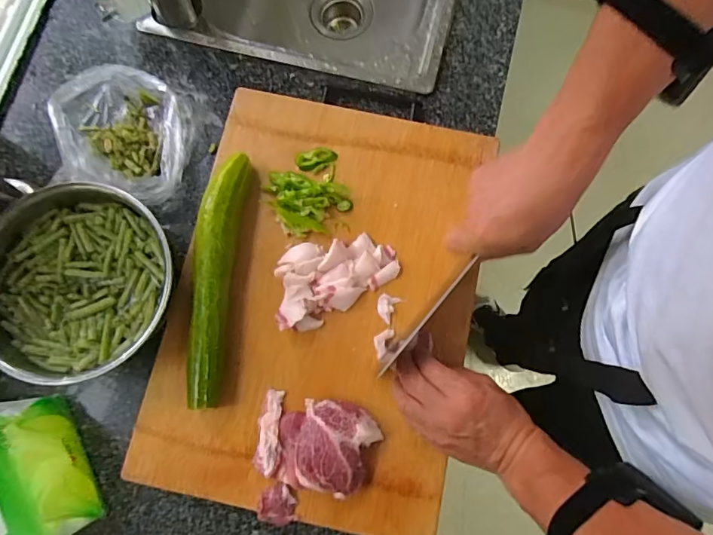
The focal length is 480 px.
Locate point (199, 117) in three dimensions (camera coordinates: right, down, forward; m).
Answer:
(-0.185, -0.176, 0.563)

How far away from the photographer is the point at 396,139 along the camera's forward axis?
21.76 inches

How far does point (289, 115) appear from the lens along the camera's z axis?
1.828ft

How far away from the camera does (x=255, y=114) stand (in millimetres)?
557

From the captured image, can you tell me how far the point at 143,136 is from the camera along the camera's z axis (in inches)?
22.12

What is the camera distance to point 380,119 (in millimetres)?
559

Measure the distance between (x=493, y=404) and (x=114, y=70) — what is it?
1.813 ft

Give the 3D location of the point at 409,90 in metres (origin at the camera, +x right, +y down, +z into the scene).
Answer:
(0.065, -0.216, 0.583)

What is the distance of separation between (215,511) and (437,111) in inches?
20.00

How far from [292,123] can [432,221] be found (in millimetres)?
198

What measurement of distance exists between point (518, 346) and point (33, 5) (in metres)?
1.139

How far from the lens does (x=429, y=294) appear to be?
517mm

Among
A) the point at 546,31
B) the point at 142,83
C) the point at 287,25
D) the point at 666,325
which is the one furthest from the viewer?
the point at 546,31

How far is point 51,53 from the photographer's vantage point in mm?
605

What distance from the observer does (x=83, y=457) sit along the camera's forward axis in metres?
0.472

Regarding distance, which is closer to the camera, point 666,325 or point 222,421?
point 666,325

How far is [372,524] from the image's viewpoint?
1.521 feet

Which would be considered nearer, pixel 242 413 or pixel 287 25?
pixel 242 413

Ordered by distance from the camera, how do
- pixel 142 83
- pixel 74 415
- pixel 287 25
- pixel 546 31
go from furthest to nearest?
1. pixel 546 31
2. pixel 287 25
3. pixel 142 83
4. pixel 74 415

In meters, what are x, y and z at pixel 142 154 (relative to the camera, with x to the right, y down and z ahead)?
(-0.248, -0.131, 0.555)

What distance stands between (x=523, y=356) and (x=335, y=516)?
33.88 inches

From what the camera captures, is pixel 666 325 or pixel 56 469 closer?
pixel 666 325

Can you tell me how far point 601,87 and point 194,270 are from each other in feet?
1.304
